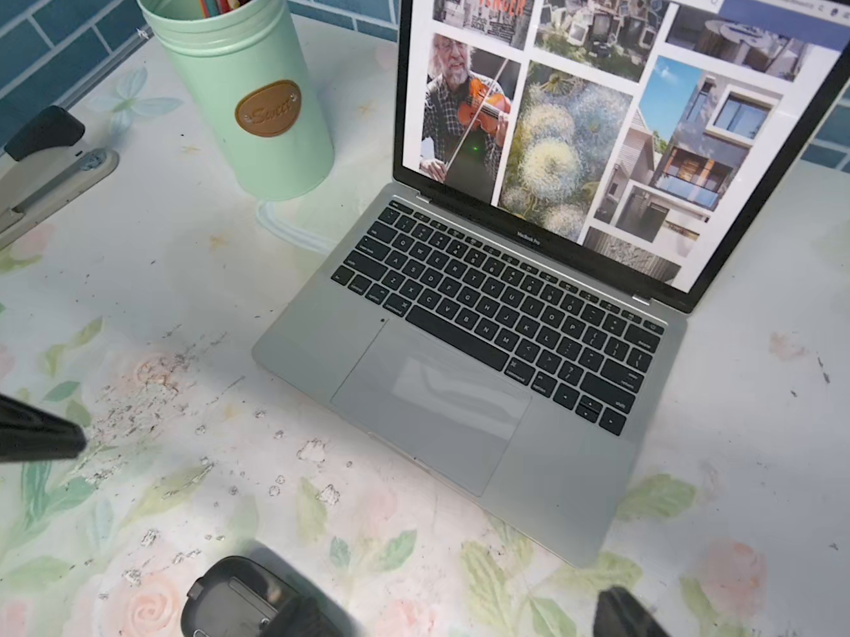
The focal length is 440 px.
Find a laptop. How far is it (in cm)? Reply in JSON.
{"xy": [614, 97], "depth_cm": 31.0}
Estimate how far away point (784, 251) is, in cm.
40.2
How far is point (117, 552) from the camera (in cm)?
31.5
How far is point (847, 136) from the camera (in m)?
0.420
